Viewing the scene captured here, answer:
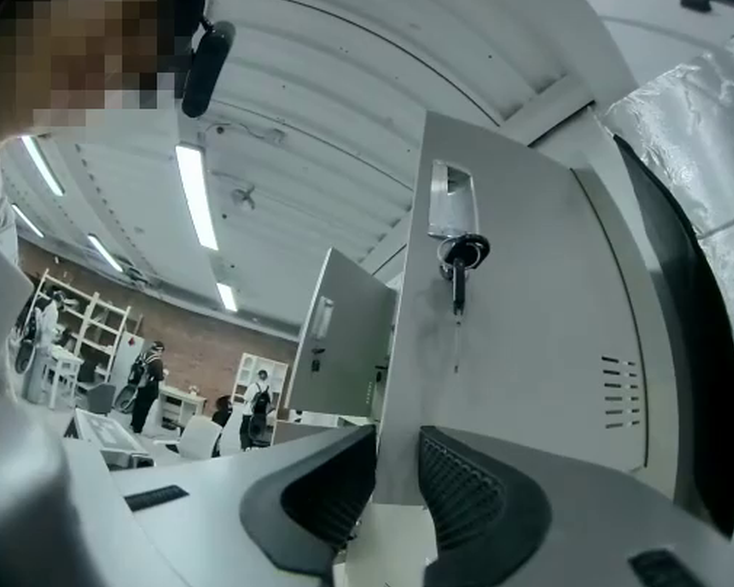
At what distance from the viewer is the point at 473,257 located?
5.02 inches

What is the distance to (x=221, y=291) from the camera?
123.87 inches

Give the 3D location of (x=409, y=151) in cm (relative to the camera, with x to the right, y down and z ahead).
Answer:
(25.2, -94.0, 132.8)

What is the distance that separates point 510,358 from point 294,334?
527.0 centimetres

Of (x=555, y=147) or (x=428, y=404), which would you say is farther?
(x=555, y=147)

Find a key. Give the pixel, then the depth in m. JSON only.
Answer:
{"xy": [455, 257], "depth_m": 0.130}

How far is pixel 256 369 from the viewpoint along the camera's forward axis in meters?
4.490

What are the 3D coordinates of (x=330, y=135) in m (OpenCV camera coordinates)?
(-0.260, -1.040, 1.329)

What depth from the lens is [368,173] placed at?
5.056 ft

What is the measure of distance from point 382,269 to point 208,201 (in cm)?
160.3

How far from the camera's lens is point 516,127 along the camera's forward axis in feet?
2.962

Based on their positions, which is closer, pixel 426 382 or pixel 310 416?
pixel 426 382

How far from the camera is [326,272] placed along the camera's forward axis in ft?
1.883

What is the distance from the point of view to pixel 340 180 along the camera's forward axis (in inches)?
64.47

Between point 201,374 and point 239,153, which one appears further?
point 201,374

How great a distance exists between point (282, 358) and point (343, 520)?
531.2 cm

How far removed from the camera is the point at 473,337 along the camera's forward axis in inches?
4.92
